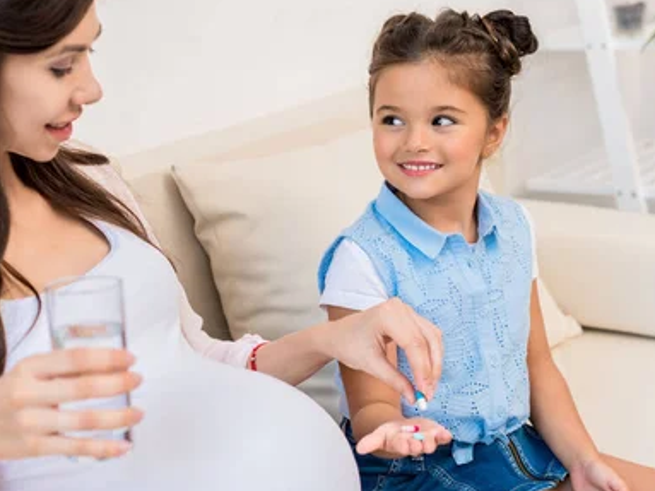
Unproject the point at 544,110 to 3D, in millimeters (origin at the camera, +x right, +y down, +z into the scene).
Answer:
(539, -336, 3426)

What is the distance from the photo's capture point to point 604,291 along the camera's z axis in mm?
2465

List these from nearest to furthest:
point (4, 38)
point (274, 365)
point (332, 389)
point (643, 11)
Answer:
point (4, 38), point (274, 365), point (332, 389), point (643, 11)

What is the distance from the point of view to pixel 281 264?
2021 mm

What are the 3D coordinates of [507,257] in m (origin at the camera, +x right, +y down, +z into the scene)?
(0.24, 0.02, 1.82)

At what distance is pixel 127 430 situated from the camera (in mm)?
1072

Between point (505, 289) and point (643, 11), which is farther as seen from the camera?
point (643, 11)

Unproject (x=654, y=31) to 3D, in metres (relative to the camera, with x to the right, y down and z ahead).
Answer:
(0.72, -0.47, 3.06)

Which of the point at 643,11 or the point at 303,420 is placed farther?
the point at 643,11

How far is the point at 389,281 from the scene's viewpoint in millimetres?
1728

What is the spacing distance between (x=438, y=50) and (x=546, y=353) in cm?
46

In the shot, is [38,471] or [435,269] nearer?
[38,471]

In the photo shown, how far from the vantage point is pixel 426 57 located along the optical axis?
5.64 feet

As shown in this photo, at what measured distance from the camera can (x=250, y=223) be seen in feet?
6.61

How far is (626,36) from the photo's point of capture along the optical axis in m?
3.16

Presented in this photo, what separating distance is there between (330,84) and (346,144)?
1.69 feet

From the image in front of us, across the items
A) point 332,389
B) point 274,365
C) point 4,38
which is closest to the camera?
point 4,38

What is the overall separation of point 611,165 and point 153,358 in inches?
75.5

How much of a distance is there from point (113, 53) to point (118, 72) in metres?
0.03

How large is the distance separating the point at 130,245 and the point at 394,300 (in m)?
0.29

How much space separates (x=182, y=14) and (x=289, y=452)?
1.12 m

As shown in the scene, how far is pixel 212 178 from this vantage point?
2.01 m

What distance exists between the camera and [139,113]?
7.37 feet
